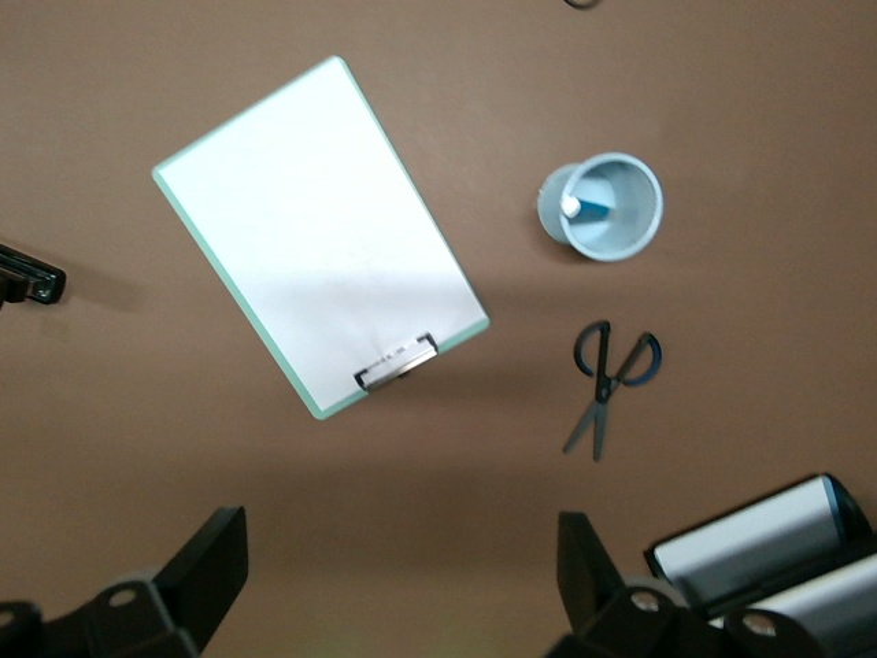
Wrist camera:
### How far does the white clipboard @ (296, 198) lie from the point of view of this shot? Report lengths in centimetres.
53.7 centimetres.

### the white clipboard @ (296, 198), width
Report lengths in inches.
8.6 inches.

